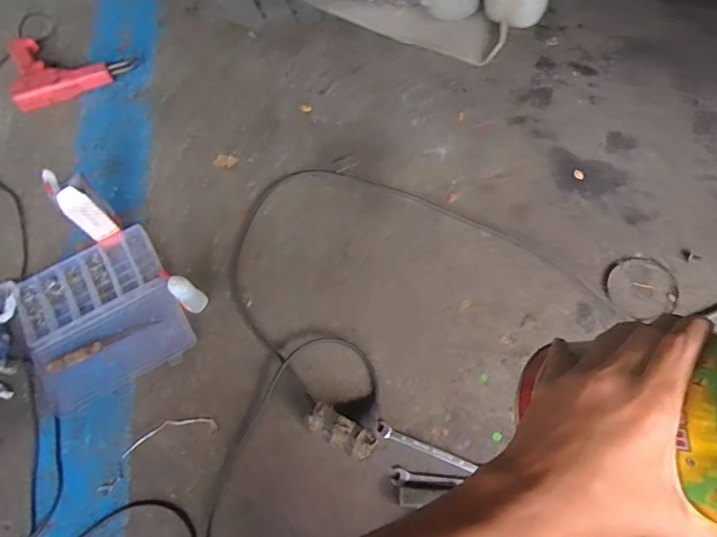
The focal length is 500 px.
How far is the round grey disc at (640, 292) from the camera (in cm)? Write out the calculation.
Edges: (603, 288), (678, 288)
True size ≈ 10.7 cm
Size in the image = 678 - 603 = 75 px
Depth = focal length × true size / size in the image = 500 × 10.7 / 75 = 71.3 cm
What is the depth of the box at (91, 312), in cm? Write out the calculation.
Edges: (29, 353), (166, 286)
True size ≈ 22.4 cm
Size in the image = √((166 - 29)² + (353 - 286)²) = 153 px
Depth = focal length × true size / size in the image = 500 × 22.4 / 153 = 73.2 cm
